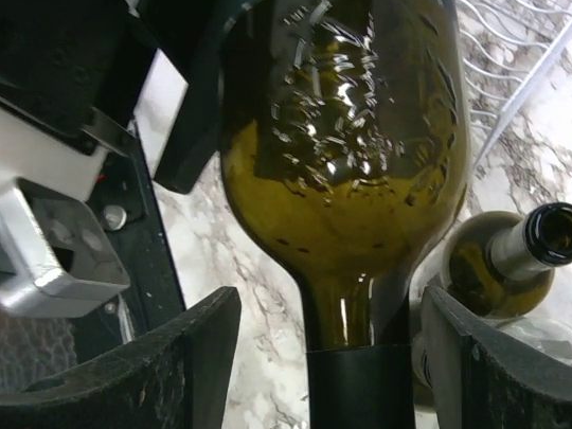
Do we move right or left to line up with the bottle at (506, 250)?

right

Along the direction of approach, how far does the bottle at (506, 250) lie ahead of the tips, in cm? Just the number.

6.9

